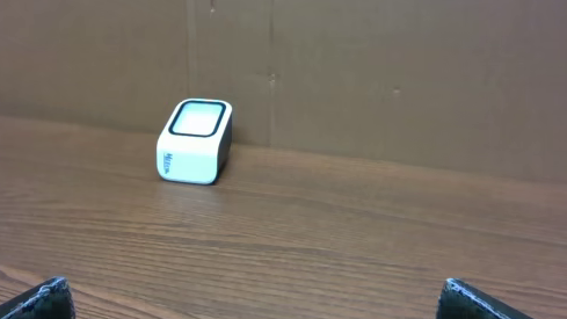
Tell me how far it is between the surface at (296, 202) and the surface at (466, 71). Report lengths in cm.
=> about 30.6 cm
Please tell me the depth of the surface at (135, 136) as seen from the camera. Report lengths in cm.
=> about 68.8 cm
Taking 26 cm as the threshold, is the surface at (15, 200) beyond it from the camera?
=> yes
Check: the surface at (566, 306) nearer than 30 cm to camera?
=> no
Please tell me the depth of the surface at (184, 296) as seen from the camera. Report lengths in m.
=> about 0.337 m
